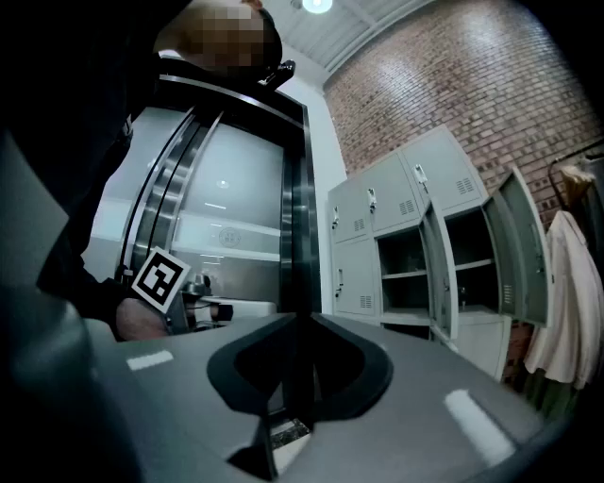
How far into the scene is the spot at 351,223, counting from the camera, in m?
0.896
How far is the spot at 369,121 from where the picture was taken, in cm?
139.4
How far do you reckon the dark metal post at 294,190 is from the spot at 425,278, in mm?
1181
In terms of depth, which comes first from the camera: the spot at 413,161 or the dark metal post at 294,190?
spot at 413,161
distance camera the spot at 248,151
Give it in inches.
43.2
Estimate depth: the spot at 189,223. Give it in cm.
72.2
